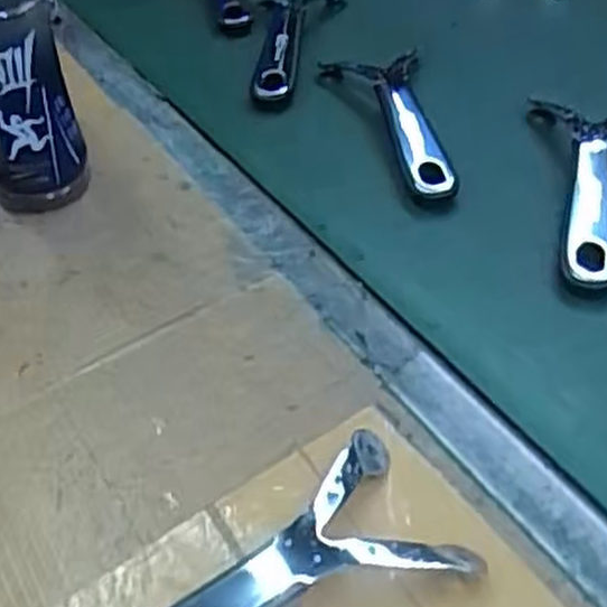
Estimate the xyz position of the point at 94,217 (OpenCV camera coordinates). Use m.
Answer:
(-0.146, -0.060, 0.615)

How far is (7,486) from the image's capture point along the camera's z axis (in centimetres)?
46.8

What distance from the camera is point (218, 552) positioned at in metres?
0.434

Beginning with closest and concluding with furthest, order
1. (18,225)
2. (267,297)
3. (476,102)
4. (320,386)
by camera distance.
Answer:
(320,386), (267,297), (18,225), (476,102)

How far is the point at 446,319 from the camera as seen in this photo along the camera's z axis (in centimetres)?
52.1

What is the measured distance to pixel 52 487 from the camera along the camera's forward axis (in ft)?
1.519

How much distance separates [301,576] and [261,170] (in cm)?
32.5

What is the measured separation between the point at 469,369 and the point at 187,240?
206 millimetres

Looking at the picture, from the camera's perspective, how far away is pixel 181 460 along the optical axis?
1.547 ft

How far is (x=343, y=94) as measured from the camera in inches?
27.42

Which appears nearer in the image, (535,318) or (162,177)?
(535,318)

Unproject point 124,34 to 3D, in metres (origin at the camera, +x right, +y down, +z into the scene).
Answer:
(-0.184, -0.278, 0.887)

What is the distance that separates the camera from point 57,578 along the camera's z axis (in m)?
0.432

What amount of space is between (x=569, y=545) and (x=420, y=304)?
0.527 feet

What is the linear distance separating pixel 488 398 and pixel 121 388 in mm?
202

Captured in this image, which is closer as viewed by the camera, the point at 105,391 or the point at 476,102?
the point at 105,391

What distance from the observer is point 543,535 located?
0.429 metres

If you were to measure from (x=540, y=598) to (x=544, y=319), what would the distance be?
0.536ft

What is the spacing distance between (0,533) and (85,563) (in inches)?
1.96

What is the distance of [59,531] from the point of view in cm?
44.8

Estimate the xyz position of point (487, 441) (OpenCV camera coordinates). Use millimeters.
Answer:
(93, 69, 467)

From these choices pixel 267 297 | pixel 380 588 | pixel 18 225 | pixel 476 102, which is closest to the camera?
pixel 380 588
